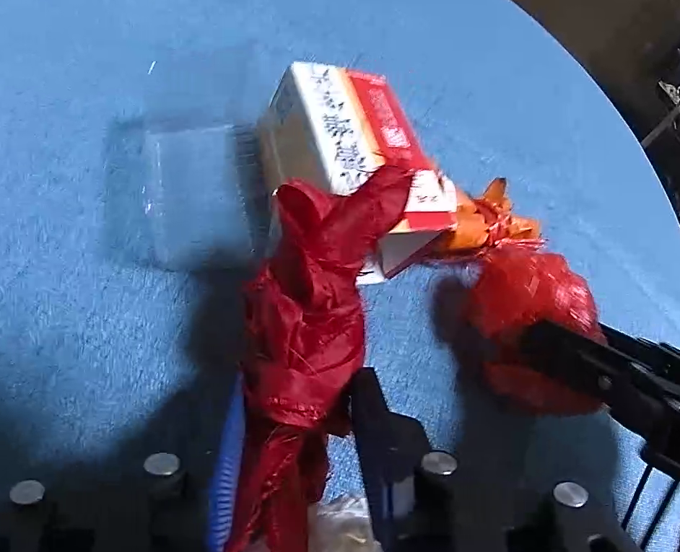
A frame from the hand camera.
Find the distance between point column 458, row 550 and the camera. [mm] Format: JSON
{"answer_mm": 56}
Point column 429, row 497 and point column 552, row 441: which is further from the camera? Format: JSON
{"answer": "point column 552, row 441"}
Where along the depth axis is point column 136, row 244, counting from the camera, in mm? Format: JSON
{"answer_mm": 151}
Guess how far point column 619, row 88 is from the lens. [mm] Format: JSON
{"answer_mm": 2082}
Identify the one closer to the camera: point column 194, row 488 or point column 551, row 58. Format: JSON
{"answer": "point column 194, row 488"}
